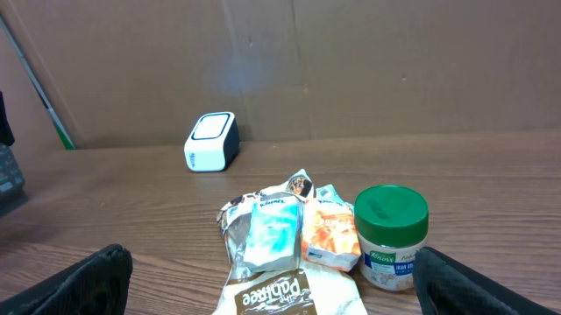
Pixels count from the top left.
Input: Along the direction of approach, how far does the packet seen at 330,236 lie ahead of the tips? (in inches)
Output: ~5.4 inches
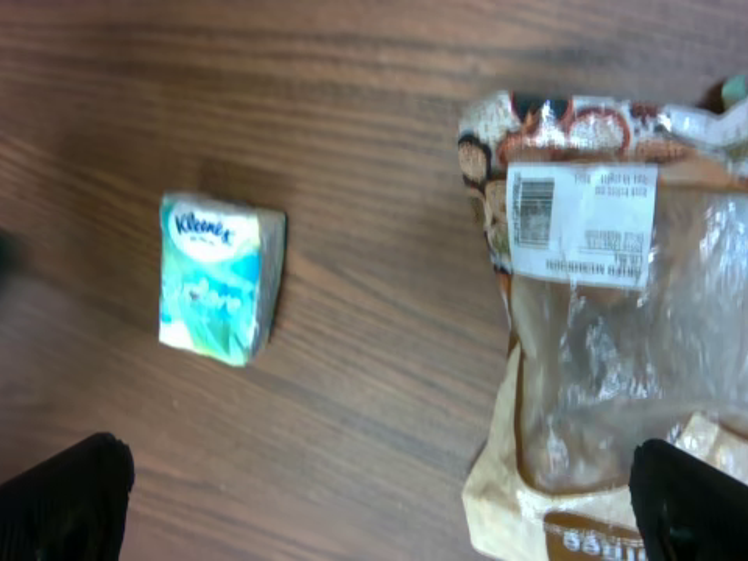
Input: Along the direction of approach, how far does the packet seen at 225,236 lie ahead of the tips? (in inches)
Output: ~5.4 inches
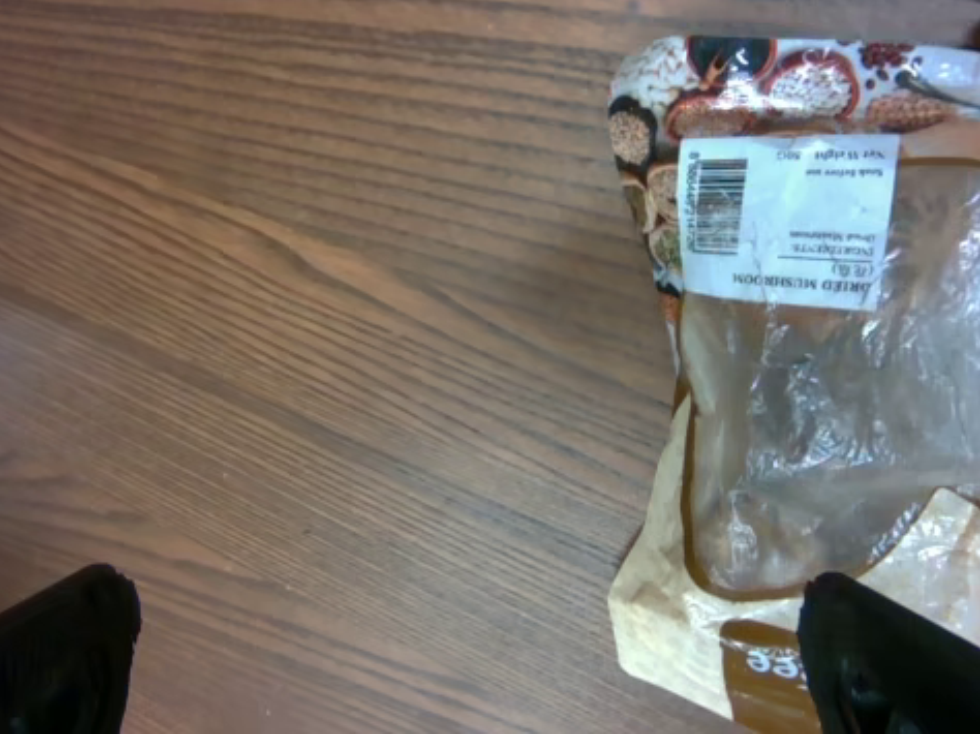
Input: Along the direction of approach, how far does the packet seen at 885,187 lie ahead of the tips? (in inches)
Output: ~3.0 inches
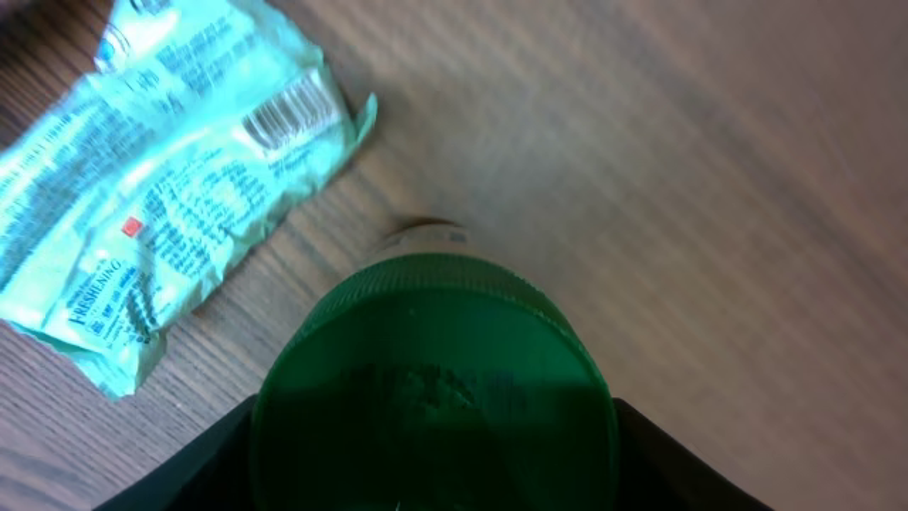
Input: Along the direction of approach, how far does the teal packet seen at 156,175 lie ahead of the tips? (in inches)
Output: ~2.1 inches
